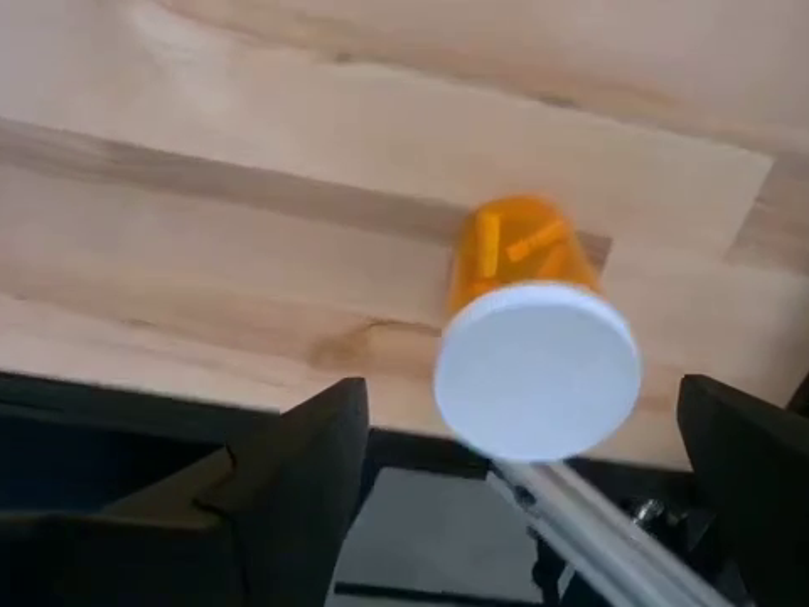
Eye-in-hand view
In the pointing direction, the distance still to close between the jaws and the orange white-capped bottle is 0.3 inches.
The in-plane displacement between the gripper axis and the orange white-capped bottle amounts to 0.1 inches right and 0.1 inches up.
